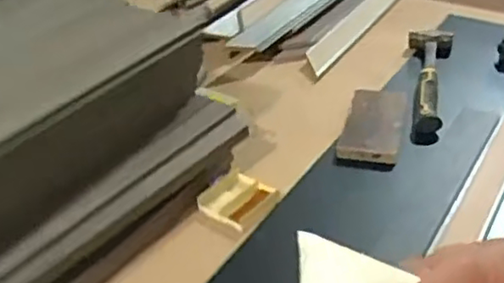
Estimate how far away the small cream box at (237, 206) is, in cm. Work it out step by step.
Edges: (208, 187), (265, 216)
Physical span ≈ 7.3 cm
Apparent span = √((265 - 208)² + (216 - 187)²) = 64 px
Focal length ≈ 640 px
Distance from the camera = focal length × physical span / apparent span = 640 × 7.3 / 64 = 73.0 cm
